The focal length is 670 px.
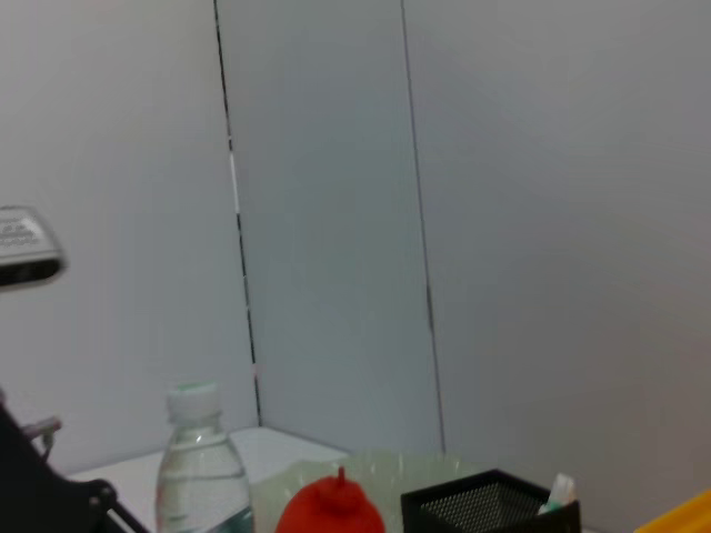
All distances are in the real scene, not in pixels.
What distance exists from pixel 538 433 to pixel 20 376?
2.061 ft

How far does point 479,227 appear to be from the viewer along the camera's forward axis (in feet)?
2.10

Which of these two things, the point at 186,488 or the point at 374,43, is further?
the point at 374,43

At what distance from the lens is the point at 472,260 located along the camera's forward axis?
649 millimetres

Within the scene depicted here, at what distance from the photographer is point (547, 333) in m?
0.59

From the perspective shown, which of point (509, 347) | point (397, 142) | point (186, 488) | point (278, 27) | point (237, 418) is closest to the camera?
point (186, 488)

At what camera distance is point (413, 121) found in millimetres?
700

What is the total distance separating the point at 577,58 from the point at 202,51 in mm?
616

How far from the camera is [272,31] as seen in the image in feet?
2.94

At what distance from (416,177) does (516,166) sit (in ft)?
0.43

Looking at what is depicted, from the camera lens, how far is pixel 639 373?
0.52m

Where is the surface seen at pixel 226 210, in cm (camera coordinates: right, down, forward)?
(-20.5, -8.6, 100.6)

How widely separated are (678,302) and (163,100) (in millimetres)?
729

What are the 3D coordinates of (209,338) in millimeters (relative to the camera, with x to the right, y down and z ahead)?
(-226, 103, 990)

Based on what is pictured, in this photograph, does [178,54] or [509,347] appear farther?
[178,54]

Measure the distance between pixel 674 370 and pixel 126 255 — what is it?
69.8 centimetres

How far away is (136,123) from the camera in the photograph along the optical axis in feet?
3.04

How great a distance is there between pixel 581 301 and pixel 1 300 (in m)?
0.68

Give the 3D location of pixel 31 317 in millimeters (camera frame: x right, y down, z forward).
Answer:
(-414, 62, 849)

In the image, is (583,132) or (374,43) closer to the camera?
(583,132)

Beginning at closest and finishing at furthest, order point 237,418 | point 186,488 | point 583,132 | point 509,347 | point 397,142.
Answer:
point 186,488, point 583,132, point 509,347, point 397,142, point 237,418

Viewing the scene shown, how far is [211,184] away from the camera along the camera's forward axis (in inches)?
39.05

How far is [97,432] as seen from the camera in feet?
2.94
